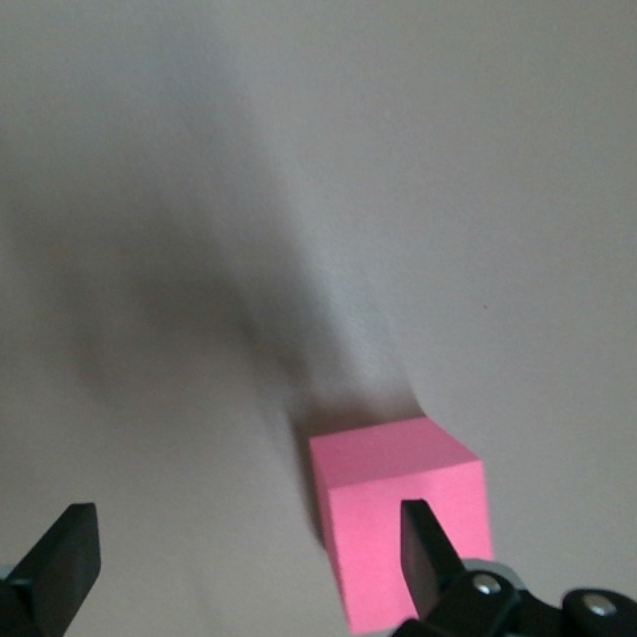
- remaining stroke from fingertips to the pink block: 3.4 cm
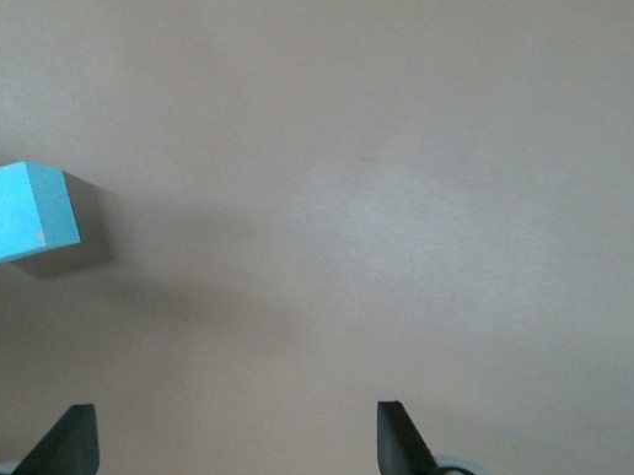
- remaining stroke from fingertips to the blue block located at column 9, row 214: 15.7 cm
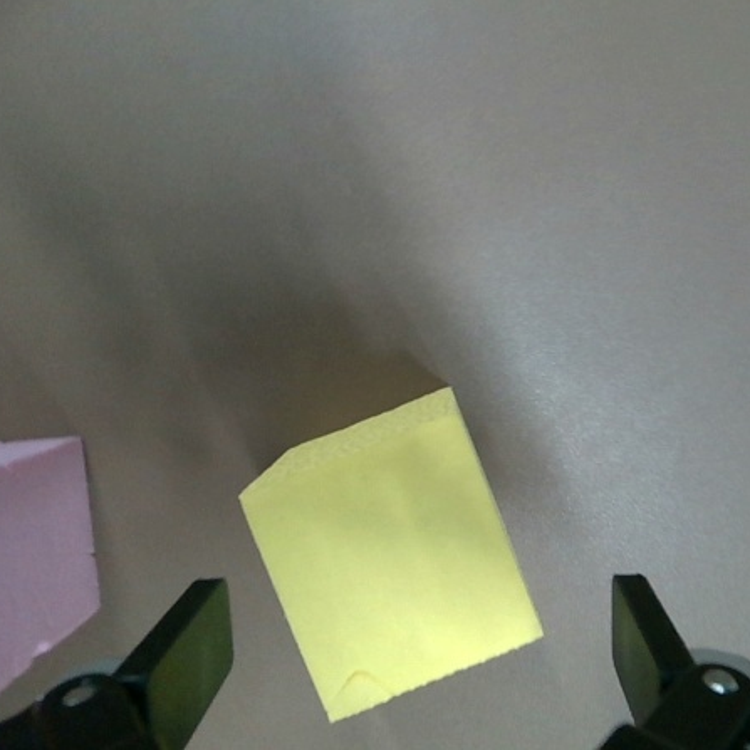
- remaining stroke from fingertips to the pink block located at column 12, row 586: 1.4 cm
